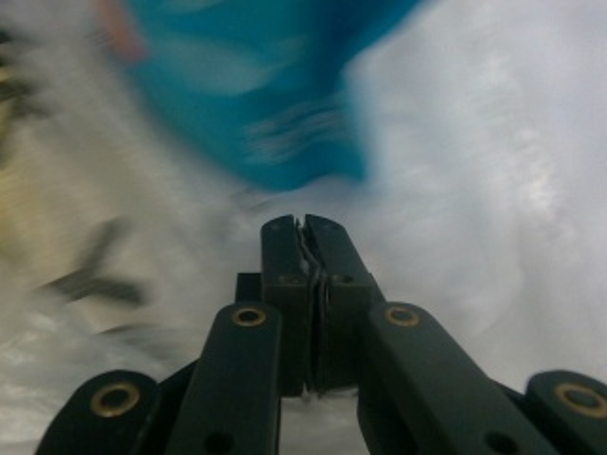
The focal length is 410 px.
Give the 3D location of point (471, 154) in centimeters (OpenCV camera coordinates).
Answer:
(5.3, -2.3, 13.6)

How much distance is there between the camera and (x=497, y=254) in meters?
0.12

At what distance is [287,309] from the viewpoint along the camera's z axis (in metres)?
0.08

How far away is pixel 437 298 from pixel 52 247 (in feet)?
0.38

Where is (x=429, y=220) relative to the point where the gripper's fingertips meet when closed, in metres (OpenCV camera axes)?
(0.040, -0.008, 0.016)

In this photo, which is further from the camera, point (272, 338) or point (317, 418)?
point (317, 418)

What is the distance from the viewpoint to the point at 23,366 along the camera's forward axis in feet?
0.37

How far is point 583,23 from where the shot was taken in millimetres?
156

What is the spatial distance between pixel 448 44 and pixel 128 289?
0.14m

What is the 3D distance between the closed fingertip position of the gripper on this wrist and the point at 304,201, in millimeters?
14

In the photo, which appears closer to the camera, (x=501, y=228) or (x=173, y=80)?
(x=173, y=80)

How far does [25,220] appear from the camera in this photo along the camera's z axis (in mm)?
129

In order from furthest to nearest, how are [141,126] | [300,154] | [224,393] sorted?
[141,126] → [300,154] → [224,393]

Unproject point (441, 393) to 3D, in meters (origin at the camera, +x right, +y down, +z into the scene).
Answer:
(0.018, 0.021, 0.055)

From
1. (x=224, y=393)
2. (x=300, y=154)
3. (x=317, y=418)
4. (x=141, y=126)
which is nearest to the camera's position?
(x=224, y=393)

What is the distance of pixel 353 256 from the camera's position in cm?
8.7

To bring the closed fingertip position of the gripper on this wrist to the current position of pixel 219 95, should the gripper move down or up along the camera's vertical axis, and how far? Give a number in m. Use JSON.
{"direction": "up", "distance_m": 0.038}

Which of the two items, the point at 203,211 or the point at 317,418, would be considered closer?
the point at 317,418

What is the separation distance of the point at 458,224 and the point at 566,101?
0.191ft

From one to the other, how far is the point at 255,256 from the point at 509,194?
0.263 feet

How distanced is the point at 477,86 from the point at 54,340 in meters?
0.16

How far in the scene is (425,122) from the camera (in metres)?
0.14

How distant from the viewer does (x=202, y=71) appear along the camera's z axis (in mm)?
93

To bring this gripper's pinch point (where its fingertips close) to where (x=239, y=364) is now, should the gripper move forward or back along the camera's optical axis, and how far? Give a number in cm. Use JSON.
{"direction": "back", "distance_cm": 5.3}

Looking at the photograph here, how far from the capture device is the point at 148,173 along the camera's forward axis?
5.32 inches

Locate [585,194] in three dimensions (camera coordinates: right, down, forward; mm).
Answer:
(83, -10, 130)

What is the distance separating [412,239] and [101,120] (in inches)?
4.52
